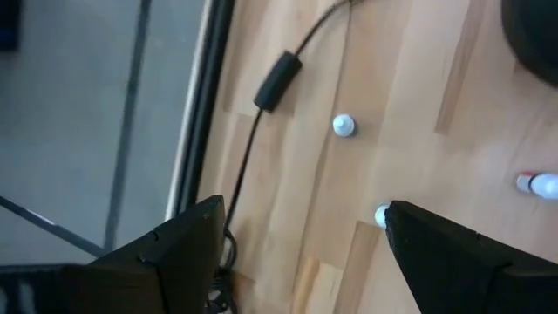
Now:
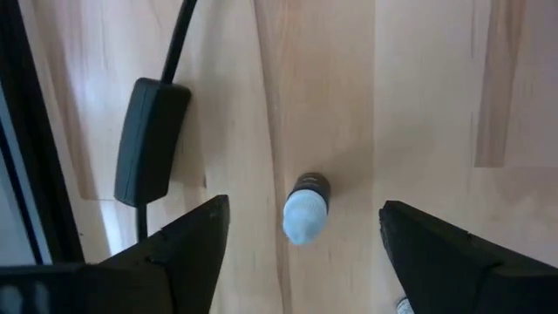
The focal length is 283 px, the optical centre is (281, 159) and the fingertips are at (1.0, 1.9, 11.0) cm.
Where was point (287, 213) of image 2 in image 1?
[335, 121]
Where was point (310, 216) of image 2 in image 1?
[346, 126]
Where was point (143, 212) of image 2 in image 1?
[259, 116]
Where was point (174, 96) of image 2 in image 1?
[296, 64]
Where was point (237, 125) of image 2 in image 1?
[319, 87]
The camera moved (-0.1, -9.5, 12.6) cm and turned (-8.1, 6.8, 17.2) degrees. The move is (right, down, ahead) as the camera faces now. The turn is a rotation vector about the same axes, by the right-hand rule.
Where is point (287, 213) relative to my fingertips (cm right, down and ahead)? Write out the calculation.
In image 1: (335, 121)
Lens distortion: small
Corrected for the turn = (335, 121) rotated by (8.1, -6.8, -17.2) degrees = (283, 71)
Disparity in y = 71 - 213 = -142 px
Pixels from centre = 71 - 159 = -88 px
Depth = (focal length * move down - pixels from centre * move ahead) / disparity = (283 * (-9.5) - (-88) * 12.6) / (-142) = (-2688.5 - (-1108.8)) / (-142) = -1579.7 / (-142) = 11.1 cm
Right of the camera = (x - centre x) * depth / focal length = (287 - 281) * 11.1 / 283 = 0.2 cm
Down from the camera = (y - centre y) * depth / focal length = (213 - 159) * 11.1 / 283 = 2.1 cm
From the fingertips = (right, down, depth) - fingertips = (0.2, 2.1, 11.1) - (1.0, 1.9, 11.0) = (-0.8, 0.2, 0.1) cm
Between the fingers? yes
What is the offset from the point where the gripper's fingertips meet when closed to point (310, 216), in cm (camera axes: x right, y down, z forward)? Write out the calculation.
In image 1: (346, 126)
Lens distortion: small
Corrected for the turn = (346, 126) rotated by (8.1, -6.8, -17.2) degrees = (295, 73)
Disparity in y = 73 - 216 = -143 px
Pixels from centre = 73 - 159 = -86 px
Depth = (focal length * move down - pixels from centre * move ahead) / disparity = (283 * (-9.5) - (-86) * 12.6) / (-143) = (-2688.5 - (-1083.6)) / (-143) = -1604.9 / (-143) = 11.2 cm
Right of the camera = (x - centre x) * depth / focal length = (310 - 281) * 11.2 / 283 = 1.1 cm
Down from the camera = (y - centre y) * depth / focal length = (216 - 159) * 11.2 / 283 = 2.3 cm
From the fingertips = (right, down, depth) - fingertips = (1.1, 2.3, 11.2) - (1.0, 1.9, 11.0) = (0.1, 0.4, 0.2) cm
Between the fingers? yes
